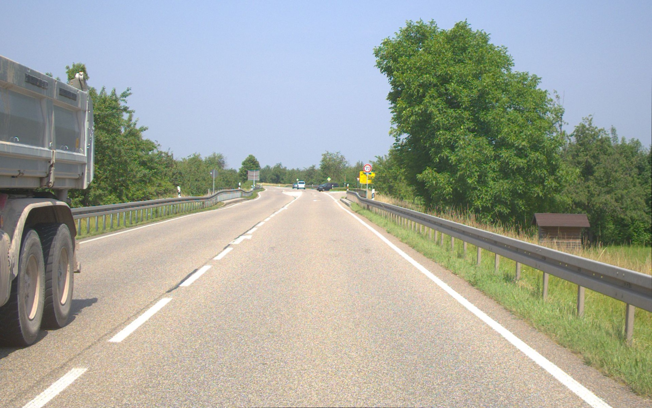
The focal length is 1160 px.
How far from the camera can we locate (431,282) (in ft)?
58.3

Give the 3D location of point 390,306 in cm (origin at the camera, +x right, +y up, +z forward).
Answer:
(83, -130, 1436)

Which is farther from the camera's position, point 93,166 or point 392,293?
point 392,293

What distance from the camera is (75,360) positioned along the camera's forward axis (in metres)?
9.75

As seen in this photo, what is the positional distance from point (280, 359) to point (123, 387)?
5.91 feet

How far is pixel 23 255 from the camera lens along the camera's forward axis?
1006cm

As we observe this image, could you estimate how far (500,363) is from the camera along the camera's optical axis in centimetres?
992

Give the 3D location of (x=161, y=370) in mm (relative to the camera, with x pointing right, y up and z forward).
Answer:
(-1298, -1352, 9303)

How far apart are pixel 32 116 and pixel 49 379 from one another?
2570 mm

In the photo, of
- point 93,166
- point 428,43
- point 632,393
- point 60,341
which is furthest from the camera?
point 428,43

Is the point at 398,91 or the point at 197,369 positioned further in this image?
the point at 398,91

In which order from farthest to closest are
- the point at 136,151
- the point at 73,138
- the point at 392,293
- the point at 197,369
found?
the point at 136,151
the point at 392,293
the point at 73,138
the point at 197,369

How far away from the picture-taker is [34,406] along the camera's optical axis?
7738mm

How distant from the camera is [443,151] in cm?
5384

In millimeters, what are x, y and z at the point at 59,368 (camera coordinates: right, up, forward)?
(-2112, -1340, 9315)

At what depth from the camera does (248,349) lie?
10.6 meters

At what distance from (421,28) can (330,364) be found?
4774 cm

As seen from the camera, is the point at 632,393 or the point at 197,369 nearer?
the point at 632,393

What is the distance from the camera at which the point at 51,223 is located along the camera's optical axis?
11.2m

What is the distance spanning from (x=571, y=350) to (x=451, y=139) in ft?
141

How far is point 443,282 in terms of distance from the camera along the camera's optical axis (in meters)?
17.8

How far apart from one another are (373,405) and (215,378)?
1.59 meters

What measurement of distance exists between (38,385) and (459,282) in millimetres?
10143
